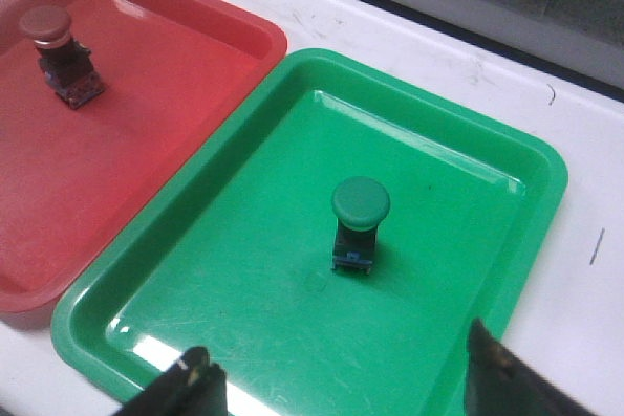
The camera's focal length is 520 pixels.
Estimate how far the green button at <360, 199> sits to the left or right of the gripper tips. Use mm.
13 millimetres right
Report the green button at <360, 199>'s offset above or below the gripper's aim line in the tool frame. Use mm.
20 millimetres down
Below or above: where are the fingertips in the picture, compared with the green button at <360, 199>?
below
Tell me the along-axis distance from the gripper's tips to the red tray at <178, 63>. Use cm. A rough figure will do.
41 centimetres
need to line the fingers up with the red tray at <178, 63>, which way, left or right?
left
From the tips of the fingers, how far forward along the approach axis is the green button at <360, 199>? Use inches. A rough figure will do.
9 inches
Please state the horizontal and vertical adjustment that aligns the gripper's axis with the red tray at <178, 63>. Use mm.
149 millimetres left, 55 millimetres up
